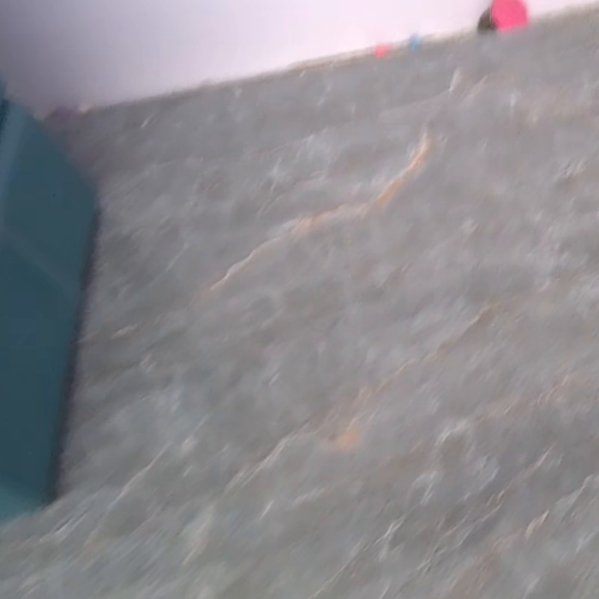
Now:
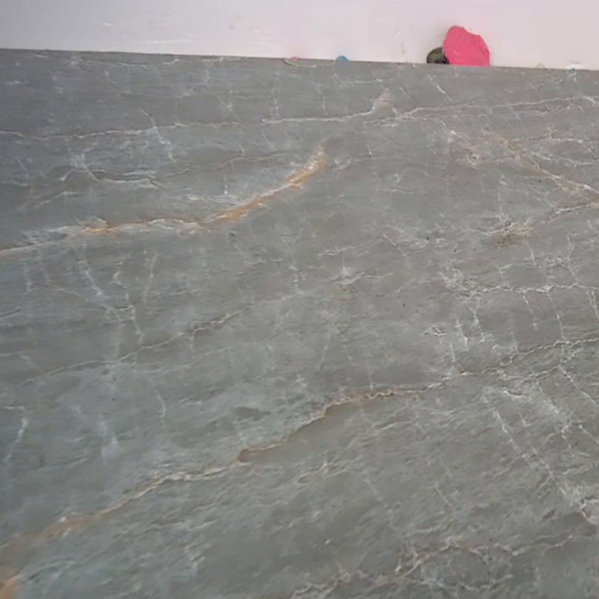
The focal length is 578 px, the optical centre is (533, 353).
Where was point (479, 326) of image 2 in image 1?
[560, 248]
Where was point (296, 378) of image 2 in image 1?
[457, 298]
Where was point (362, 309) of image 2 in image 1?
[485, 247]
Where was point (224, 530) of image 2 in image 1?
[445, 387]
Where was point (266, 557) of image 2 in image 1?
[470, 398]
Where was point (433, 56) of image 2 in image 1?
[483, 22]
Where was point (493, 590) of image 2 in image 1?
[594, 401]
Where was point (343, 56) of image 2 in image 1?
[416, 38]
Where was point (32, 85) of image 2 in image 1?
[221, 117]
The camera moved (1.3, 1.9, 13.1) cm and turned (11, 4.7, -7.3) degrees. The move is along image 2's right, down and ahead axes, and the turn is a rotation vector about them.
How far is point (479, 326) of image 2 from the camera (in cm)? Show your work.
Match in image 1: (560, 248)
Lens distortion: small, but non-square pixels can throw off triangulation
Depth ≈ 24.2 cm
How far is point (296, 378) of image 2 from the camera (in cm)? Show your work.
Match in image 1: (457, 298)
Lens distortion: small
Corrected for the turn = (457, 298) rotated by (-11, -4.7, 7.3) degrees = (409, 397)
Parallax in x = 409 - 296 = 113 px
Pixels from centre = 409 - 533 = -124 px
Depth = (focal length * move right - pixels from centre * move ahead) / parallax = (578 * 1.3 - (-124) * 13.1) / 113 = (751.4 - (-1624.4)) / 113 = 2375.8 / 113 = 21.0 cm
